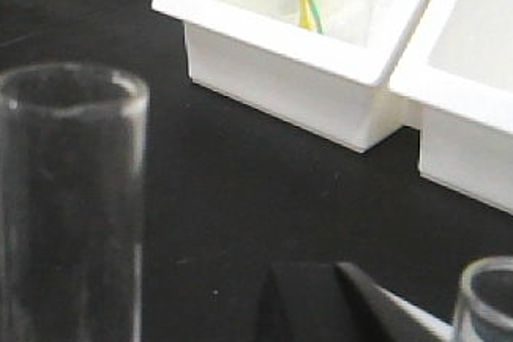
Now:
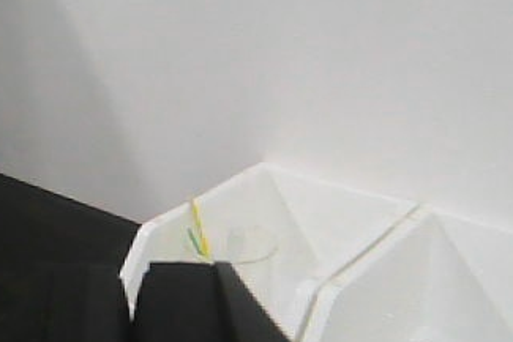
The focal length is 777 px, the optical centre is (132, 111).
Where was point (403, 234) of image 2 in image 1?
out of view
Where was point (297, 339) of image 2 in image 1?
[414, 12]
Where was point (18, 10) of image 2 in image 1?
out of view
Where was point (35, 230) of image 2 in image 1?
out of view
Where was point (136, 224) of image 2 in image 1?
out of view
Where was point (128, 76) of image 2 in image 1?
out of view
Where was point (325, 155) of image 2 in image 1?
out of view
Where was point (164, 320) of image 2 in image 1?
on the gripper
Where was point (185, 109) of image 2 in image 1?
out of view
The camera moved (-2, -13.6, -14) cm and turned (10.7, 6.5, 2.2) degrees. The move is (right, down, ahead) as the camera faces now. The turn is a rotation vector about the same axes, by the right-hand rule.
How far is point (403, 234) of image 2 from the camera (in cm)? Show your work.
Match in image 1: out of view, so can't triangulate
Depth by eye ≈ 63.0 cm
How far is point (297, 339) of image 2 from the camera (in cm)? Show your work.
Match in image 1: (414, 12)
Lens distortion: small
Corrected for the turn = (414, 12) rotated by (-10.7, -6.5, -2.2) degrees = (315, 150)
Shift in y = 150 − 339 = -189 px
Pixels from centre = 150 − 111 = 39 px
Depth = (focal length × move down − pixels from centre × move ahead) ÷ shift = (777 × (-13.6) − 39 × (-14)) ÷ (-189) = (-10567.2 − (-546)) ÷ (-189) = -10021.2 ÷ (-189) = 53.0 cm
